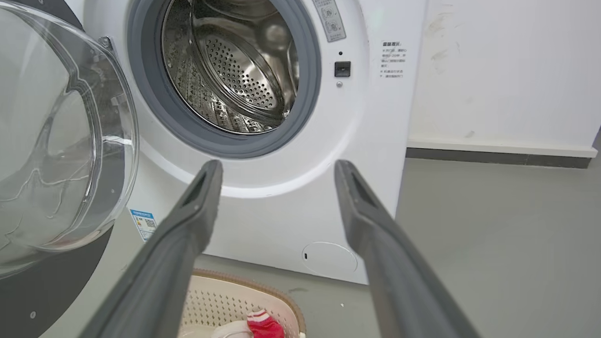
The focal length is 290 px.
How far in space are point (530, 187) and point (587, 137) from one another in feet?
0.828

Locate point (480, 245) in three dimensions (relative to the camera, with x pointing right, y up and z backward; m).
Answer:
(0.450, -0.192, -0.765)

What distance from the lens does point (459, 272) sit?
70.4 cm

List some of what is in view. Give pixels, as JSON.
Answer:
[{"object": "door", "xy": [8, 133]}]

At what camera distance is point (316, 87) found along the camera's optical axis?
440 mm

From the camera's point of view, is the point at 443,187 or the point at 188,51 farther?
the point at 443,187

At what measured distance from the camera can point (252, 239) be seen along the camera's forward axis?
64.0 centimetres

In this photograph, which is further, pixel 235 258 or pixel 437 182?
pixel 437 182

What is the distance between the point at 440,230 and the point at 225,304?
59.0 centimetres

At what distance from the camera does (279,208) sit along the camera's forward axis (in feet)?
1.860

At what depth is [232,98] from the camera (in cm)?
86.5

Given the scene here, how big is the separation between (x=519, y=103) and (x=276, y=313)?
956mm

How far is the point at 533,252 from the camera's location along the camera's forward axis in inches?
29.19

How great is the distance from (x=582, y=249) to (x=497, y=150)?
14.87 inches

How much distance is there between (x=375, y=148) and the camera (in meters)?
0.453

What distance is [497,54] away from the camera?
867 millimetres

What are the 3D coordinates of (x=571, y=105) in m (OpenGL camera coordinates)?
(0.823, 0.194, -0.907)

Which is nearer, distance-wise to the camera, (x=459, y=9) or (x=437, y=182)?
(x=459, y=9)
